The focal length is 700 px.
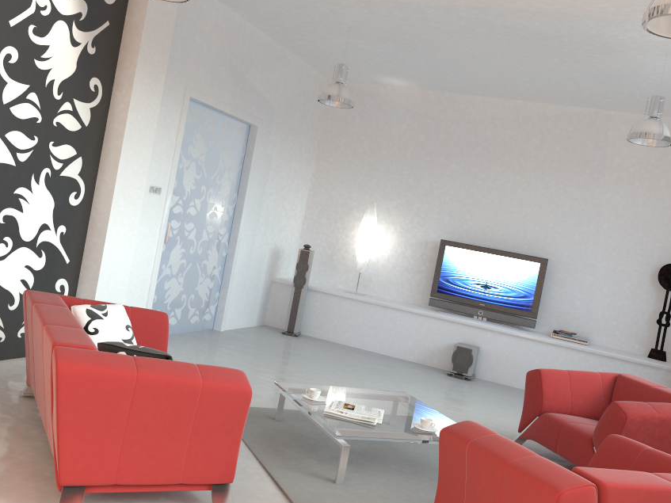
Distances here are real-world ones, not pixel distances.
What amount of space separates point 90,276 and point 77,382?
3122mm

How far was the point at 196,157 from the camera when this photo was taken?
7453 mm

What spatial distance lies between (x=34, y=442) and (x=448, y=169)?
21.5 feet

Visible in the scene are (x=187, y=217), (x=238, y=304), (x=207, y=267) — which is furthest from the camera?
(x=238, y=304)

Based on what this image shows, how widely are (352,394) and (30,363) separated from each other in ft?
7.11

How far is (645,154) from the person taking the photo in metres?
8.38

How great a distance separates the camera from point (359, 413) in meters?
4.51

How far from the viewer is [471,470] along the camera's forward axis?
120 inches

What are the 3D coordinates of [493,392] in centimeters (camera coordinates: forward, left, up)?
(771, -174, -155)

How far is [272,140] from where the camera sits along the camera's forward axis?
28.6ft

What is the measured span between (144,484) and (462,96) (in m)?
7.20

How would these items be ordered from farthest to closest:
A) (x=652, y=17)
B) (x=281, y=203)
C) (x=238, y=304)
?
(x=281, y=203) → (x=238, y=304) → (x=652, y=17)

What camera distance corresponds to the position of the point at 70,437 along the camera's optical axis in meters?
3.09

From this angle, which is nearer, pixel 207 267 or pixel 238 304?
pixel 207 267

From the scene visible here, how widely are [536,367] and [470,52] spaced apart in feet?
12.0

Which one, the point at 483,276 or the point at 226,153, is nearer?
the point at 226,153

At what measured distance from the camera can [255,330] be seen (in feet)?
29.2

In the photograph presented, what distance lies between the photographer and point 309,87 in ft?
30.8

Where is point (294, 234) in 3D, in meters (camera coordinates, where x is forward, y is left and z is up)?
(9.81, 0.57, 0.24)

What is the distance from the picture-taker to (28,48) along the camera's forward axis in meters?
5.10

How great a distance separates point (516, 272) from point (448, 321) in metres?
1.04

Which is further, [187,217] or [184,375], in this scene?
[187,217]

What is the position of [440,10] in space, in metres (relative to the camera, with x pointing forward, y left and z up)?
(6.12, -0.92, 2.11)
